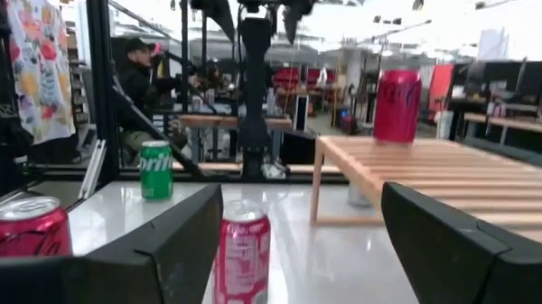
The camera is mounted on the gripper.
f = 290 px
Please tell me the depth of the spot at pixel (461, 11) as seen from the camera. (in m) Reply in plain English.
Seen from the camera, the spot at pixel (461, 11) lies at a depth of 4.325 metres.
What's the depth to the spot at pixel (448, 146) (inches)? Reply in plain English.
The camera sees the spot at pixel (448, 146) at a depth of 20.1 inches.
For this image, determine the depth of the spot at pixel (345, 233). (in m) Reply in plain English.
In this image, the depth of the spot at pixel (345, 233) is roughly 0.532 metres.
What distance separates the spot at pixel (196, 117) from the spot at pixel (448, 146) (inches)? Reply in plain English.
Going straight from the spot at pixel (196, 117) to the spot at pixel (448, 146) covers 83.3 inches.
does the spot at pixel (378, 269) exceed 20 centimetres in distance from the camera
Yes
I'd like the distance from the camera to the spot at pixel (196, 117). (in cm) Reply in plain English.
From the lens, the spot at pixel (196, 117) is about 239.7 centimetres away.
